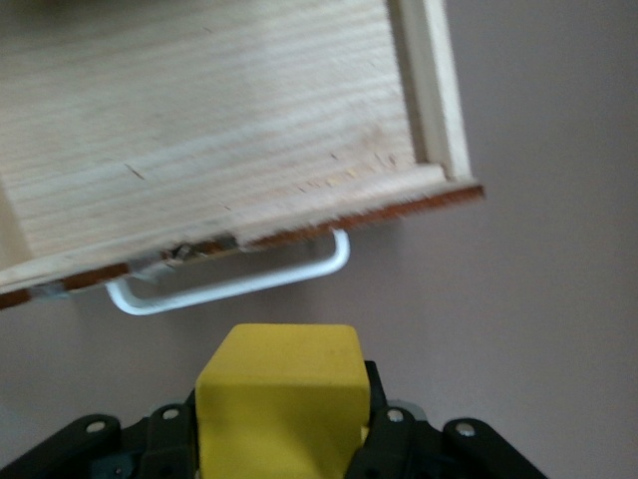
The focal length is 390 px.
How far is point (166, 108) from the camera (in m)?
0.265
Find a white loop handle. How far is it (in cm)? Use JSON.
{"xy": [138, 306], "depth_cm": 26.1}
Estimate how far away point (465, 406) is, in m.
0.423
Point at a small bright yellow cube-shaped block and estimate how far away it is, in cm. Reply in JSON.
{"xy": [282, 399], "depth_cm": 10.8}
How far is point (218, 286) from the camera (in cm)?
26.2
